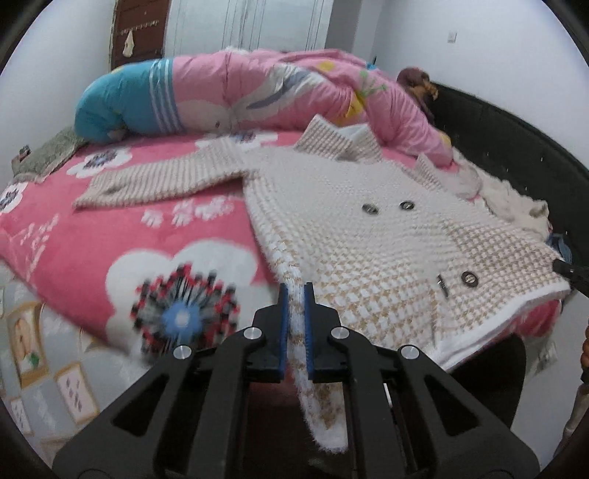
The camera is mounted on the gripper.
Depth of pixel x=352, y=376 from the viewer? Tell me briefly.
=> Roughly 0.059 m from the viewpoint.
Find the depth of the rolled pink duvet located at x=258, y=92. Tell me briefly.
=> Somewhere near 0.600 m.
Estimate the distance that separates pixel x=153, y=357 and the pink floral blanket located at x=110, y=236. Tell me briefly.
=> About 0.191 m, straight-line.
